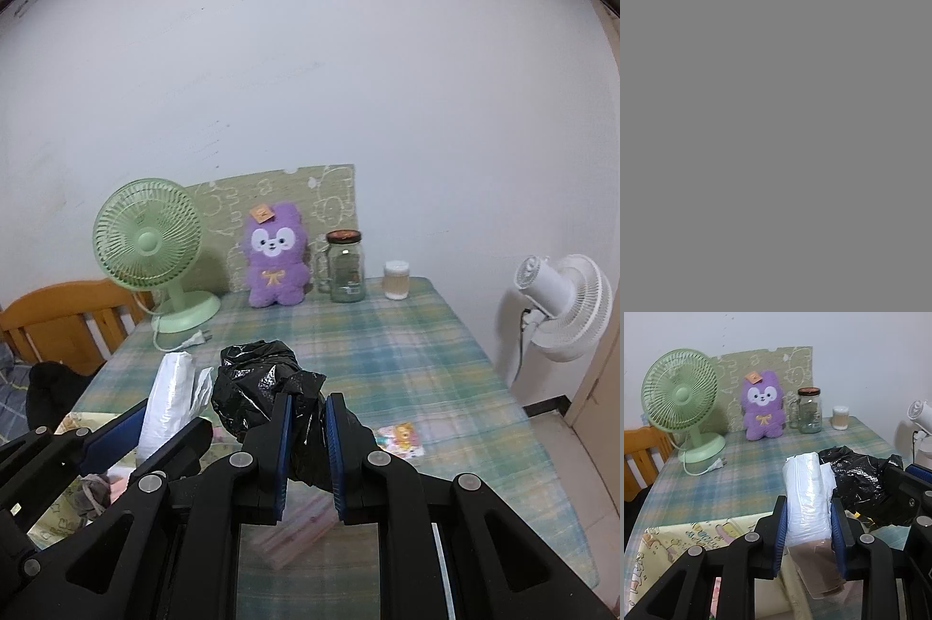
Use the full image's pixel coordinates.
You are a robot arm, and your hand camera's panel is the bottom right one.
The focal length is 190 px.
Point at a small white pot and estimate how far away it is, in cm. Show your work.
Location: (841, 417)
Edge pixels: (839, 430), (841, 406)
Apparent size = √((841 − 839)² + (430 − 406)²) = 24 px
True size ≈ 8.3 cm
Depth = focal length × true size / apparent size = 190 × 8.3 / 24 = 65.7 cm
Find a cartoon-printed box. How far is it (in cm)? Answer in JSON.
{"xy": [682, 539], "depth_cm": 19.0}
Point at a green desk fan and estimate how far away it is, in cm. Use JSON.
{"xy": [682, 398], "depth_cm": 36.4}
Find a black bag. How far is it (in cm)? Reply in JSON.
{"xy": [859, 481], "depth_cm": 12.9}
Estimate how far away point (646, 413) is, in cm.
33.0
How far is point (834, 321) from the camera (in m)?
0.552
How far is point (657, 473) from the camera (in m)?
0.618
